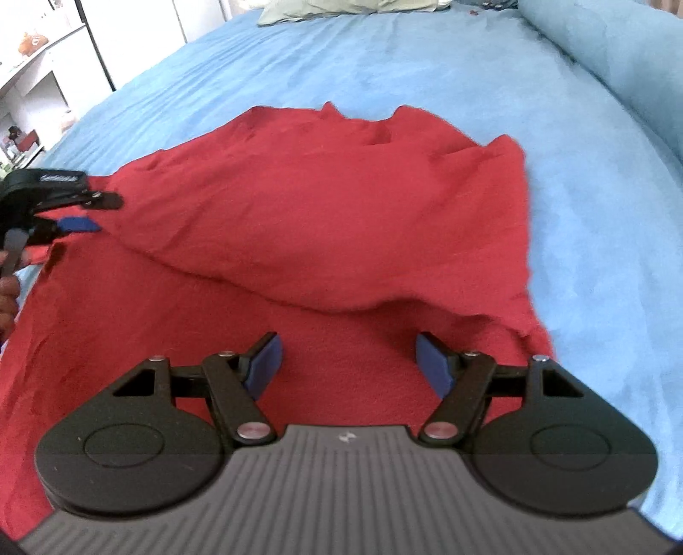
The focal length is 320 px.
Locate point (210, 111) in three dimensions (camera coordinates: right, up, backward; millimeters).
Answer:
(-215, 247, -395)

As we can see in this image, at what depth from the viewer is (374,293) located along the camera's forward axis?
6.38 inches

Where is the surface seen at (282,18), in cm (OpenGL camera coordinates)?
(-26.3, 92.7, -85.4)

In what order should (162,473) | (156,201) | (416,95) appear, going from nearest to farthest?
1. (162,473)
2. (156,201)
3. (416,95)

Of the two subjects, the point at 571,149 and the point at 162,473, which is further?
the point at 571,149

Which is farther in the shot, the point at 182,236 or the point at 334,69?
the point at 334,69

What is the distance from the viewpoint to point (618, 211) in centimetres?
21.2

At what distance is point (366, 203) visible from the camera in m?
0.196

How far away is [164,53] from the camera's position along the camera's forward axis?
35.85 inches

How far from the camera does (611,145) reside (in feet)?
0.845

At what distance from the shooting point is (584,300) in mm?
173

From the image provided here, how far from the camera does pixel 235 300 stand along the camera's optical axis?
18.2 centimetres

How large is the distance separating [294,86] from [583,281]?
0.433 m

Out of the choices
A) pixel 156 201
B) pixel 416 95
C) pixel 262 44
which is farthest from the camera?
pixel 262 44

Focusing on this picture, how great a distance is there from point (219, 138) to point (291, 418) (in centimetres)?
30.5

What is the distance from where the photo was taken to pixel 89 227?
0.251m

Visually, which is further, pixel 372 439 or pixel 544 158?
pixel 544 158

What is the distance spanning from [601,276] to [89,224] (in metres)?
0.459

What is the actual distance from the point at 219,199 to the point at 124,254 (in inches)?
4.31

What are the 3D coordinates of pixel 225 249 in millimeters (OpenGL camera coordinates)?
(-83, 19, -194)

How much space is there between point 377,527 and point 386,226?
0.162 m

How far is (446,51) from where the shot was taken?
1.477 ft

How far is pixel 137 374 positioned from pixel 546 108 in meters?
0.444
